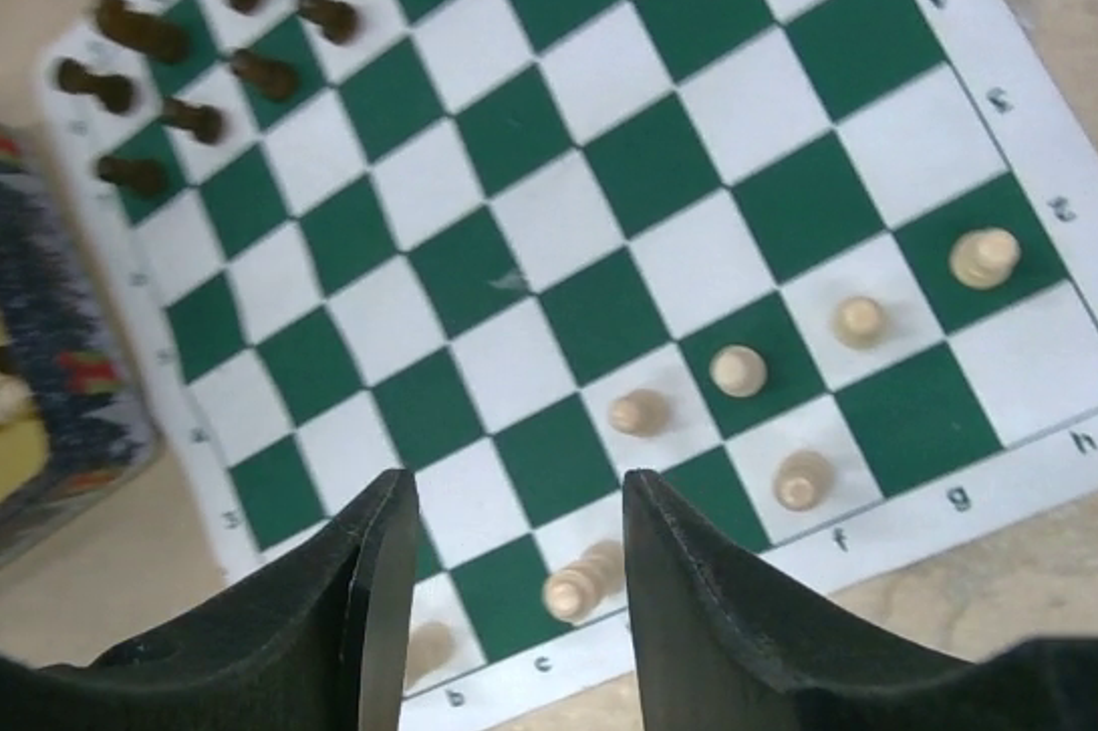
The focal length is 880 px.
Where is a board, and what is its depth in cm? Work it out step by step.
Location: (669, 137)
Edges: (149, 399), (1031, 50)
Span in pixels = sqrt((1031 - 149)^2 + (399 - 50)^2) = 949 px
True span: about 33.8 cm
Distance = focal length * true span / span in pixels = 880 * 33.8 / 949 = 31.3 cm
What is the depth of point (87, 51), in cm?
37.4
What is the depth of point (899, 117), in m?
0.265
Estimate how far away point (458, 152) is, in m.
0.314
